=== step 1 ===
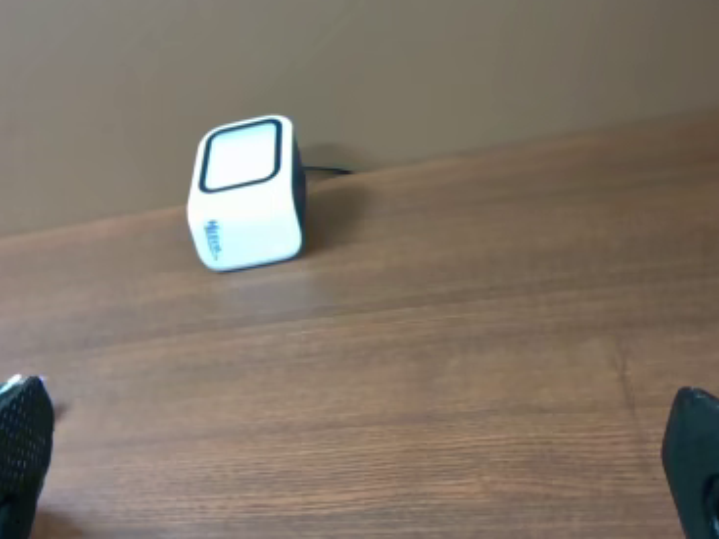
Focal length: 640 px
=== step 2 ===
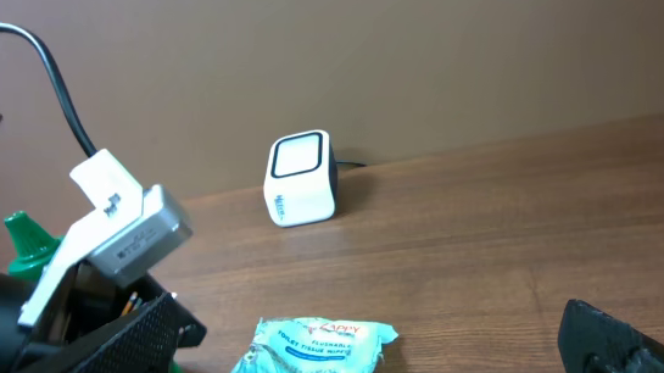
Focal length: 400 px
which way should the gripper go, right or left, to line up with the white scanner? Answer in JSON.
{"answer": "left"}
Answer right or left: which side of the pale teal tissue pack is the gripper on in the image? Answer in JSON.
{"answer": "right"}
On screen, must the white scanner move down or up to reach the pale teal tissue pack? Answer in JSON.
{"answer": "down"}
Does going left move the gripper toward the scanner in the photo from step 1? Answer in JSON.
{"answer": true}
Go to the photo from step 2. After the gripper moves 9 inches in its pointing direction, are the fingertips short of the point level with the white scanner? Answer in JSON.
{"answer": true}
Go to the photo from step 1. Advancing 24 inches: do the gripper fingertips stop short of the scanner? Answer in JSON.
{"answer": false}
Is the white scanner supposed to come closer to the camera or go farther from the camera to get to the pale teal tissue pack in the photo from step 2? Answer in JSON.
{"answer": "closer"}
